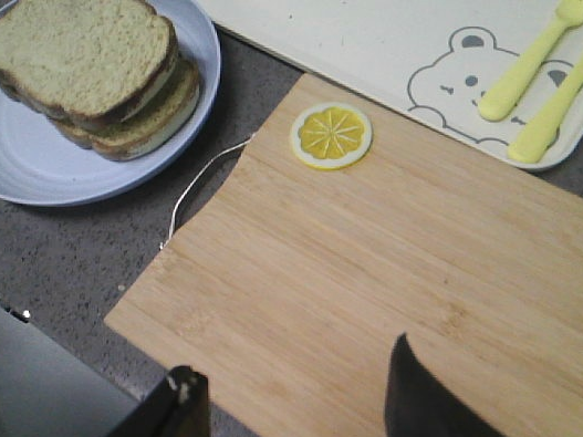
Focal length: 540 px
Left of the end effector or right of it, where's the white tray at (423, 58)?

The lateral correction needed for the white tray at (423, 58) is to the right.

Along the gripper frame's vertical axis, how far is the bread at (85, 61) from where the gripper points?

The gripper's vertical error to the bread at (85, 61), expressed in its own frame, is 2.4in up.

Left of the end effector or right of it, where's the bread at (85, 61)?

The lateral correction needed for the bread at (85, 61) is to the left.

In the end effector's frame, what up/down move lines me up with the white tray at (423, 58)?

The TCP, moving up or down in gripper coordinates to center on the white tray at (423, 58), needs to go 2.5in up.

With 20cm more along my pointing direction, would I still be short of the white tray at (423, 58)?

Yes.

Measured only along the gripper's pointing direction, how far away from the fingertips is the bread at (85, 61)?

The along-axis distance from the fingertips to the bread at (85, 61) works out to 12.5in.

